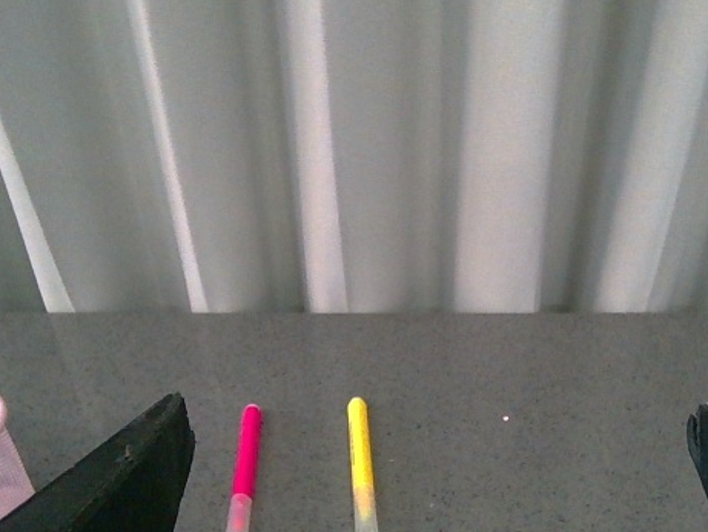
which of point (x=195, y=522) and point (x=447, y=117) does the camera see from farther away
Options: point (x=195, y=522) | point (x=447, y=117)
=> point (x=447, y=117)
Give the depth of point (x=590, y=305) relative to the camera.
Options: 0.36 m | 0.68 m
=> 0.68 m
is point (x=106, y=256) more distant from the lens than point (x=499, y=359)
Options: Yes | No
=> Yes
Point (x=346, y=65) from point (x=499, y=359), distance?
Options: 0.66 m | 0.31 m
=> 0.31 m
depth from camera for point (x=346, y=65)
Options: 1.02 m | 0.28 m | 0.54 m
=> 0.54 m
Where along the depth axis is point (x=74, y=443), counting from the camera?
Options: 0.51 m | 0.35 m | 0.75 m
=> 0.51 m
